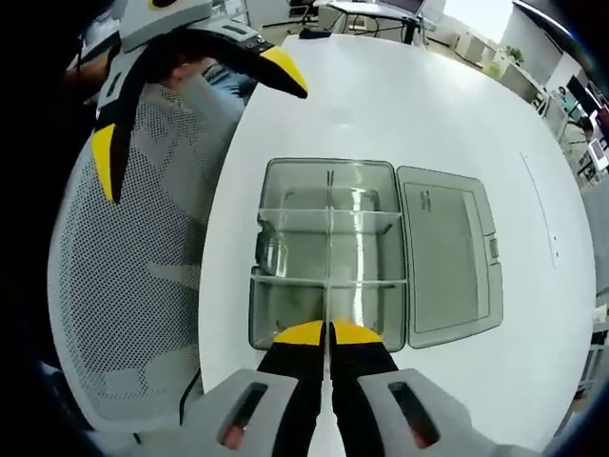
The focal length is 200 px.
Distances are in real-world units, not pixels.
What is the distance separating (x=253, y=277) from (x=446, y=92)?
50.3 cm

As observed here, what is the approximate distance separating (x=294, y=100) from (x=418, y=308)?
0.326 metres

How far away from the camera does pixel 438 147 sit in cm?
23.9

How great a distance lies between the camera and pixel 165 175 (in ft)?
0.579

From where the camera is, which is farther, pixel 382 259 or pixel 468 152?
pixel 468 152

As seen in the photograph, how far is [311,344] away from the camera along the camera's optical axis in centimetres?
7.9

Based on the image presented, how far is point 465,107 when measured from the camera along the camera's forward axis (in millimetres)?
287

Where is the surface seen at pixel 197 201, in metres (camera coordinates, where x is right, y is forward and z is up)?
(-0.156, 0.218, 0.039)

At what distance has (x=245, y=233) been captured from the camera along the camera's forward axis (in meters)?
0.200

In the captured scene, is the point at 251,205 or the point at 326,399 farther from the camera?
the point at 251,205

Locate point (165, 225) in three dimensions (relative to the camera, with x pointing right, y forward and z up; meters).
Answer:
(-0.177, 0.178, 0.008)

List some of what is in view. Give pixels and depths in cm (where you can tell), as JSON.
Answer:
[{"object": "thin clear divider", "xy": [330, 275]}, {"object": "white table", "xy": [427, 105], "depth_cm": 27.4}]

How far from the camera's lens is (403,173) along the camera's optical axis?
177mm

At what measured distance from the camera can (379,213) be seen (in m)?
0.150

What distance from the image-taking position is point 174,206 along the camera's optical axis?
191 millimetres

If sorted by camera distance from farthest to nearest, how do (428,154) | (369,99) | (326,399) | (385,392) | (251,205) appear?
1. (369,99)
2. (428,154)
3. (251,205)
4. (326,399)
5. (385,392)

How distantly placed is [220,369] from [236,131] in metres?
0.307

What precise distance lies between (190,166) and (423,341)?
0.314 meters
